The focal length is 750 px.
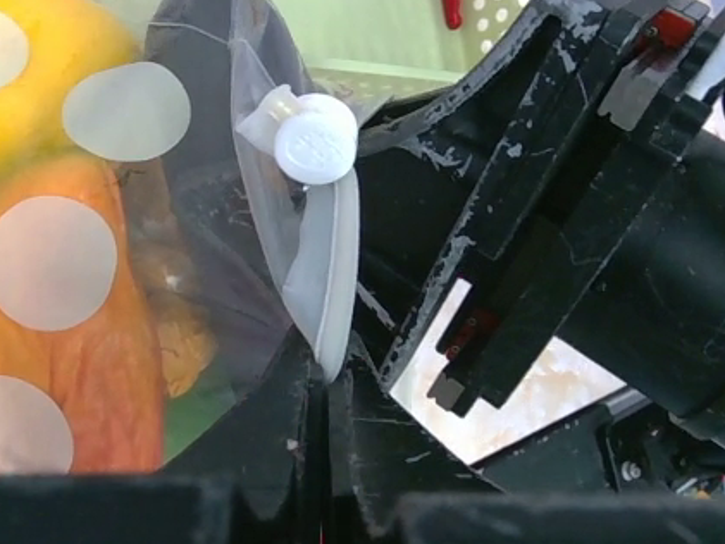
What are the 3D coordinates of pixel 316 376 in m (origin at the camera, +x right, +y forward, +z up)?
(-0.007, 0.114, -0.016)

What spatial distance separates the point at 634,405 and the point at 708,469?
7.1 centimetres

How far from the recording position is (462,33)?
50.5 centimetres

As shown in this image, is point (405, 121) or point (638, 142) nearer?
point (638, 142)

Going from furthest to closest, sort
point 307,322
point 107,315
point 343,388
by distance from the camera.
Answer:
point 107,315 → point 307,322 → point 343,388

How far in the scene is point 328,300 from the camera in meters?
0.13

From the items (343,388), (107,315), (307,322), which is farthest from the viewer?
(107,315)

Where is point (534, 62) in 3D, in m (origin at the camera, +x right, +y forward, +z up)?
(0.031, 0.134, 0.038)

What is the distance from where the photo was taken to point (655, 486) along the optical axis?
0.55 metres

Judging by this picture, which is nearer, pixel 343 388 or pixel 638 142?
pixel 343 388

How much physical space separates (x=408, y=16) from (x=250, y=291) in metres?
0.37

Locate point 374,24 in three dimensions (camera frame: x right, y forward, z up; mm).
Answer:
(7, 459, 153)

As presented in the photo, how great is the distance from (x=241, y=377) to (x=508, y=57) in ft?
0.26

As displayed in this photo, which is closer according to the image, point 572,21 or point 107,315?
point 572,21

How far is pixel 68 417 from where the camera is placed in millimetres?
147

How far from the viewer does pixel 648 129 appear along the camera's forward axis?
129mm

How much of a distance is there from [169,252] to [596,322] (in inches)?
3.57

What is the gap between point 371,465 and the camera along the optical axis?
8.1cm

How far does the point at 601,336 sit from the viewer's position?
0.16 metres

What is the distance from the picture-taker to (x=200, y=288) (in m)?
0.15

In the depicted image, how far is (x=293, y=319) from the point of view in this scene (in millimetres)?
143

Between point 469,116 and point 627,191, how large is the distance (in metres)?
0.03

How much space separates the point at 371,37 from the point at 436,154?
0.33 metres
